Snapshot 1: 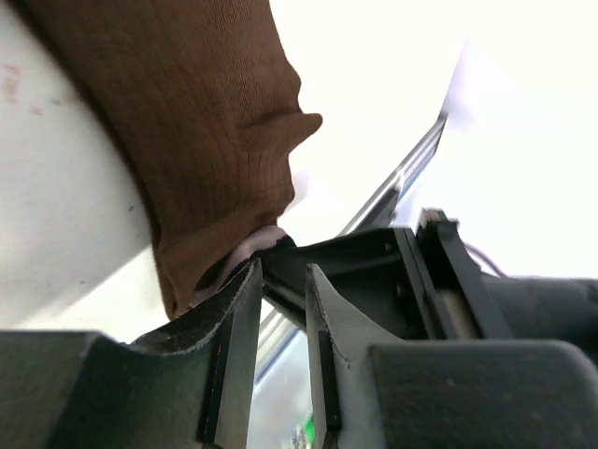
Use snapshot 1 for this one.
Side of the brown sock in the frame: left.
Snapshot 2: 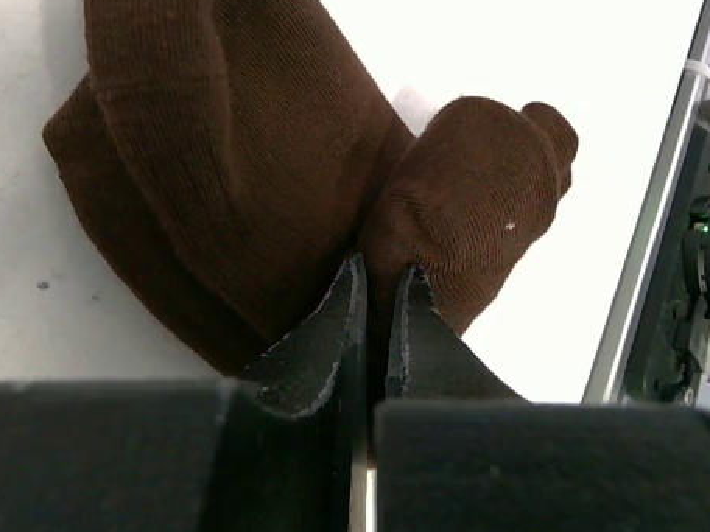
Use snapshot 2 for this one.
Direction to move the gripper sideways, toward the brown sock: left.
